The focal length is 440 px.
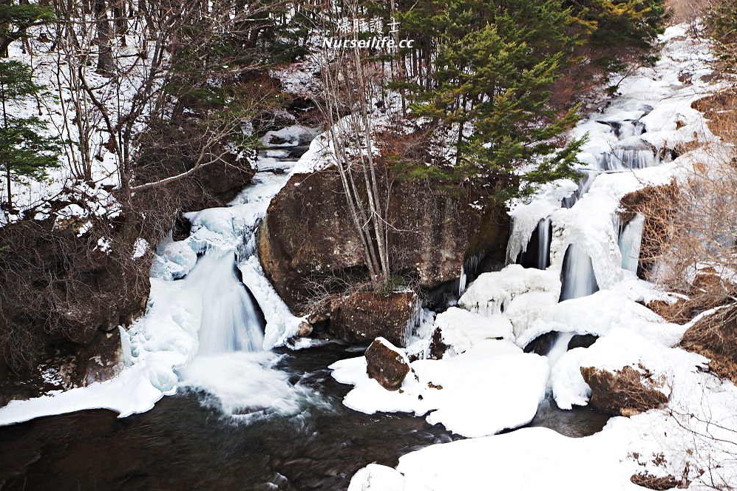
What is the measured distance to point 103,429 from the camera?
8.16 meters

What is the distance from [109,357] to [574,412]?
9742 millimetres

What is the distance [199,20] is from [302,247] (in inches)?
263

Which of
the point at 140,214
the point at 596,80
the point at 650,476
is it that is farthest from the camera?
the point at 596,80

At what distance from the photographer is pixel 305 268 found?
41.6ft

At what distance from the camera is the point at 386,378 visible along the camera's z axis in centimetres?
945

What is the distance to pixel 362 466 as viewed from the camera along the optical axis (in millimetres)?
7132

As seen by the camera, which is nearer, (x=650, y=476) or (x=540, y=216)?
(x=650, y=476)

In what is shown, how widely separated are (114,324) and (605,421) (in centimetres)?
1031

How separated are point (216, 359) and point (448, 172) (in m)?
7.88

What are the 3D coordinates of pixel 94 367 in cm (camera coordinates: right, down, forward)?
(-595, 266, 956)

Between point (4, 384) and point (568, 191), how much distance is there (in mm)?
14730

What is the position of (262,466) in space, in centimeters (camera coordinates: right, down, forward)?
(-172, 359, 717)

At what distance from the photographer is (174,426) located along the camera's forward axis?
27.3ft

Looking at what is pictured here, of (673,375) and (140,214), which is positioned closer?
(673,375)

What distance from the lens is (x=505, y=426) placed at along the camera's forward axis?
25.7ft

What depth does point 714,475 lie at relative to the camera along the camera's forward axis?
580 cm

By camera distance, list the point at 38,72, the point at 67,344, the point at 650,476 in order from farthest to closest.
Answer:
the point at 38,72 > the point at 67,344 > the point at 650,476

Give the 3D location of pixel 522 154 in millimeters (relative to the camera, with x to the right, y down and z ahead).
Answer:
(3795, -2224, 10832)

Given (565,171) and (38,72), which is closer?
(565,171)

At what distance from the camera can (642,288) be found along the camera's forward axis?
1090 cm

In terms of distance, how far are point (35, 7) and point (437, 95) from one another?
27.1 feet

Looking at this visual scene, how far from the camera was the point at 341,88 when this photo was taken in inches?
533
